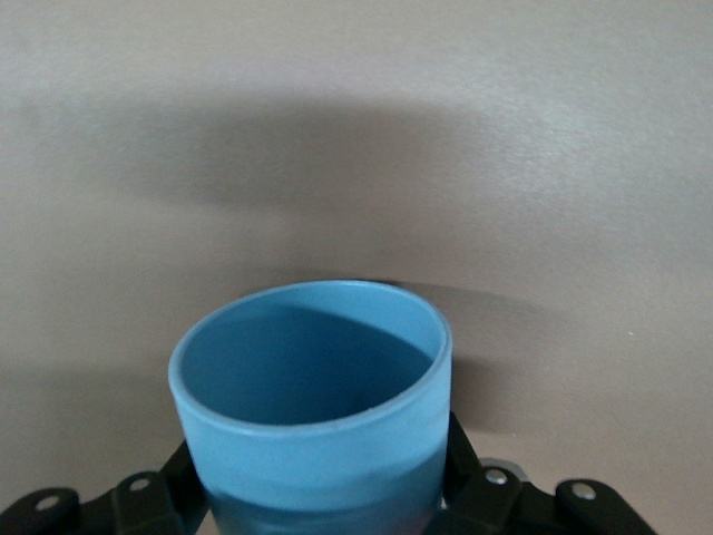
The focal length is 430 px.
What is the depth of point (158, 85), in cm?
13.8
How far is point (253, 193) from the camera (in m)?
0.145
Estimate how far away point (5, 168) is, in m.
0.151
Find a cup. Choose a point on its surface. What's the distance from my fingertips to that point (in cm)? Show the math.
Where the fingertips would meet: pixel (330, 426), depth ~ 16.4 cm
Cup: pixel (310, 387), depth ~ 16.0 cm
Ahead = object depth - fingertip depth = 16.0 - 16.4 = -0.4 cm
Right of the fingertips ~ -0.7 cm
Down from the fingertips ~ -1.6 cm
Total distance = sqrt(ahead**2 + right**2 + down**2) = sqrt((-0.4)**2 + (-0.7)**2 + (-1.6)**2) = 1.8 cm
